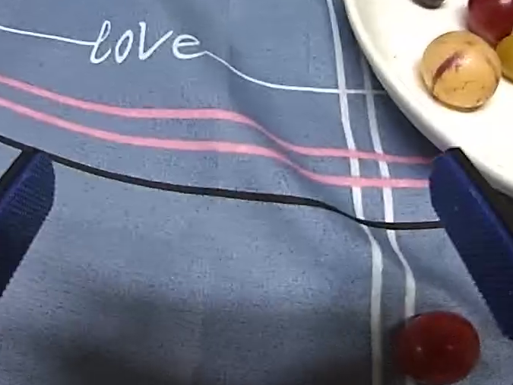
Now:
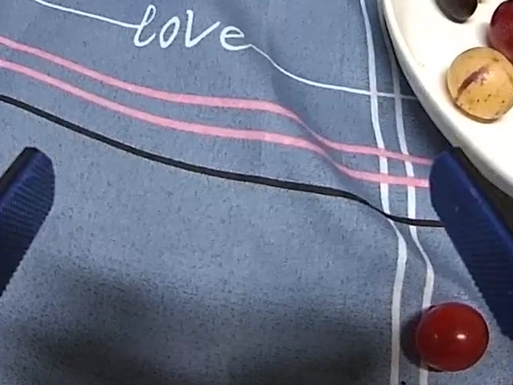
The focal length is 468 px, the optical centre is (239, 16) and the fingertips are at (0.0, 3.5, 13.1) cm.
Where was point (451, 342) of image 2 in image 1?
[437, 353]
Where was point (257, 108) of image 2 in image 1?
[211, 117]
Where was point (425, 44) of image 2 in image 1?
[394, 34]
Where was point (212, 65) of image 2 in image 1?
[165, 75]
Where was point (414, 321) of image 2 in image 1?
[396, 333]
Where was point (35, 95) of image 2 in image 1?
out of view
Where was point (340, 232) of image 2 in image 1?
[307, 242]
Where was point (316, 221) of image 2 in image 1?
[280, 231]
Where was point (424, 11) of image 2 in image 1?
[392, 0]
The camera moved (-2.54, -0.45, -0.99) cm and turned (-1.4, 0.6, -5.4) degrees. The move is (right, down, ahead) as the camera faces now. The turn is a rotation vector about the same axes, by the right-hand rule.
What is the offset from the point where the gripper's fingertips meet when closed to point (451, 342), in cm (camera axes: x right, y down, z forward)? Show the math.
Match in image 1: (437, 353)
Lens distortion: too large to triangulate
Depth by eye ≈ 12.9 cm
Right of the camera ≈ 7.8 cm
Down from the camera ≈ 12.1 cm
From the fingertips = (right, down, depth) − fingertips = (7.8, 12.1, 12.9) − (0.0, 3.5, 13.1) = (7.8, 8.6, -0.2) cm
Between the fingers? no
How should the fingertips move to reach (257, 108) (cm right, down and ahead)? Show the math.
Match in image 1: (211, 117)
Lens distortion: small
Corrected for the turn = (211, 117) rotated by (1.4, -0.6, 5.4) degrees = (197, 102)
Disparity in x = 197 − 257 = -60 px
Pixels from centre = 197 − 239 = -42 px
Depth = (focal length × move right − pixels from centre × move ahead) / disparity = (468 × (-2.54) − (-42) × (-0.99)) / (-60) = (-1188.72 − 41.58) / (-60) = -1230.3 / (-60) = 20.5 cm
Right of the camera = (x − centre x) × depth / focal length = (257 − 239) × 20.5 / 468 = 0.8 cm
Down from the camera = (y − centre y) × depth / focal length = (108 − 16) × 20.5 / 468 = 4.0 cm
From the fingertips = (right, down, depth) − fingertips = (0.8, 4.0, 20.5) − (0.0, 3.5, 13.1) = (0.8, 0.5, 7.4) cm
Between the fingers? no
